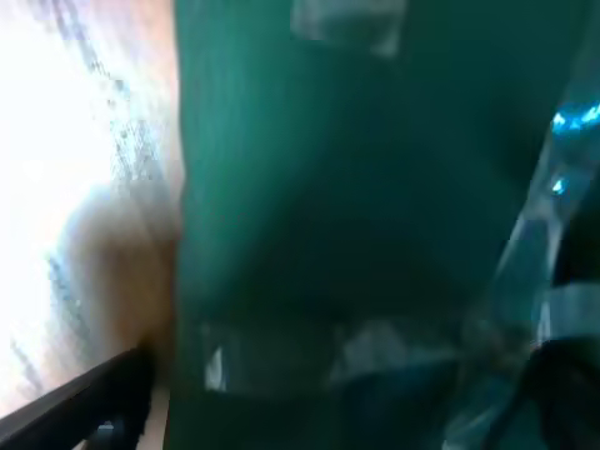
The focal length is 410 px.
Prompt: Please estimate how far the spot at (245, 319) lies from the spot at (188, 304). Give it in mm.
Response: ~14 millimetres

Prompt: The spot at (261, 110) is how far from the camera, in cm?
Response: It's about 8.1 centimetres away.

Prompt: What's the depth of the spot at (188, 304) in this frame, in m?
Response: The depth is 0.092 metres.

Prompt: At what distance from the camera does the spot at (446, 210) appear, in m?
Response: It's about 0.084 metres away.

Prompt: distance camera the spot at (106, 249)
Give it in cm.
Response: Estimated at 9.0 centimetres.

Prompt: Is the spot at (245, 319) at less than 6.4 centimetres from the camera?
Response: No

